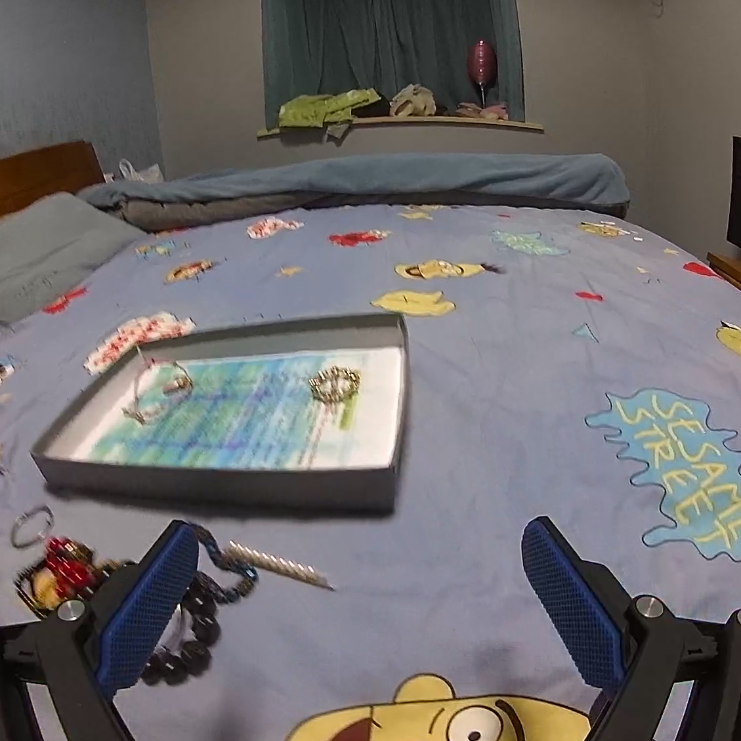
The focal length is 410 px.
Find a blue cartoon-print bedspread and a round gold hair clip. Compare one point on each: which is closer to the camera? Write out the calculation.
Blue cartoon-print bedspread: at (596, 384), depth: about 28.5 cm
Round gold hair clip: at (337, 384), depth: about 32.6 cm
Comparison: 28.5 < 32.6
Closer to the camera: blue cartoon-print bedspread
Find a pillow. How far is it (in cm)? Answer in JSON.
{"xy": [52, 245], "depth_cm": 81.9}
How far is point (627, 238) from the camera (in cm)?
67.4
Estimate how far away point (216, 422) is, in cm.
31.0
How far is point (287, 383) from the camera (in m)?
0.34
